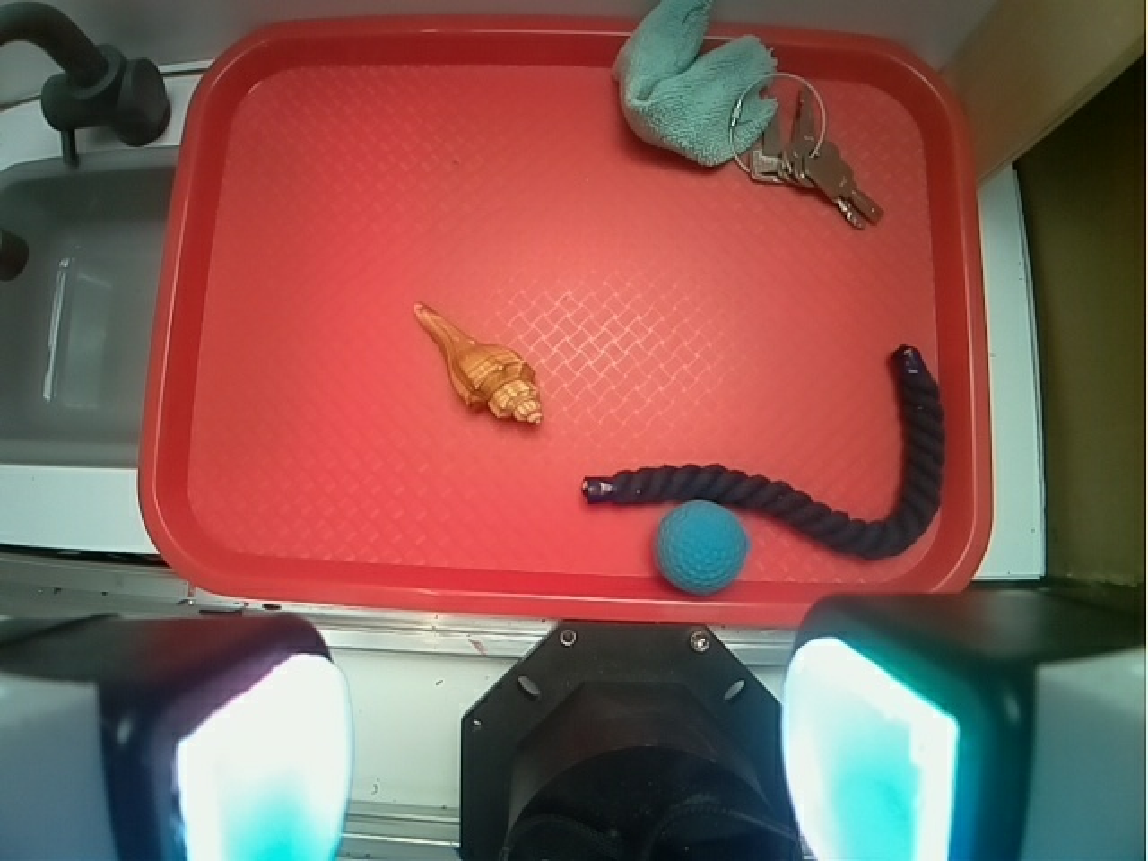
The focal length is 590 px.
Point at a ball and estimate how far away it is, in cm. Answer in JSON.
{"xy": [700, 546], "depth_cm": 25.6}
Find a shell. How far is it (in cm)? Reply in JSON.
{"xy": [485, 368], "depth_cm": 27.0}
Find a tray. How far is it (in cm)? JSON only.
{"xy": [180, 361], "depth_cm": 29.9}
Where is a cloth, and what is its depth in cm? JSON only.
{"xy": [693, 81], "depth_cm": 28.2}
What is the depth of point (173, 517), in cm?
29.0
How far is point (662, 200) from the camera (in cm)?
30.5
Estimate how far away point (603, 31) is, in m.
0.30
